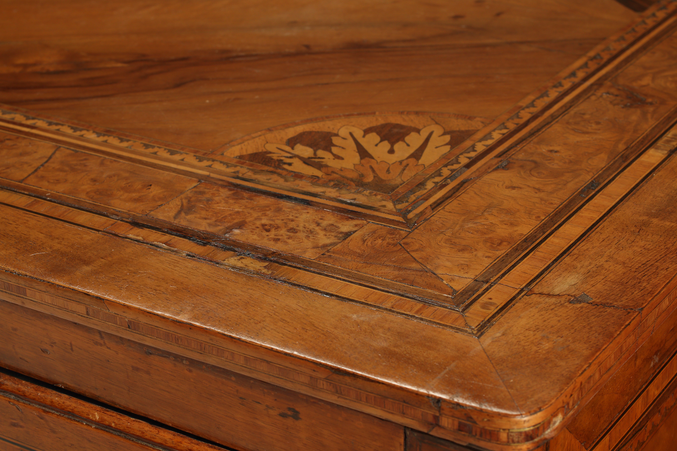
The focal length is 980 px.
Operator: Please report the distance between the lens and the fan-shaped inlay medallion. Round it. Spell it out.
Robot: forty-eight centimetres
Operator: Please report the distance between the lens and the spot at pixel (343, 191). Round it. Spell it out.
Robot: forty-five centimetres
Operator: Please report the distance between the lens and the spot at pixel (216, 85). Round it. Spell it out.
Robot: fifty-five centimetres
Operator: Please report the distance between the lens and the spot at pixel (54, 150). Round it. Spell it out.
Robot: forty-nine centimetres
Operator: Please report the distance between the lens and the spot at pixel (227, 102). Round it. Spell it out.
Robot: fifty-three centimetres
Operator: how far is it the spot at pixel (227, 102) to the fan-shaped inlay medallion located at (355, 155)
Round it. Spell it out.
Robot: nine centimetres
